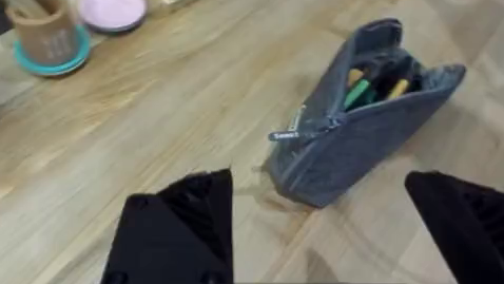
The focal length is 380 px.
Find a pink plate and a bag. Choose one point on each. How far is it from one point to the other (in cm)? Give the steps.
Pink plate: pixel (113, 7), depth ≈ 48.0 cm
Bag: pixel (343, 140), depth ≈ 34.5 cm
Difference in the image plane ≈ 30.1 cm
Depth difference = 48.0 - 34.5 = 13.5 cm
Distance = sqrt(difference in the image plane^2 + depth difference^2) = sqrt(30.1^2 + 13.5^2) = 33.0 cm
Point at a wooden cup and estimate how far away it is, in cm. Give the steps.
Location: (47, 34)
Edge pixels: (19, 39), (70, 15)
Apparent size = sqrt((70 - 19)^2 + (39 - 15)^2) = 56 px
Actual size ≈ 5.8 cm
Depth = focal length * actual size / apparent size = 380 * 5.8 / 56 = 39.4 cm
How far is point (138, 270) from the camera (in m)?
0.10
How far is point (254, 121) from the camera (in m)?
0.43
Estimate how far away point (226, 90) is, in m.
0.45
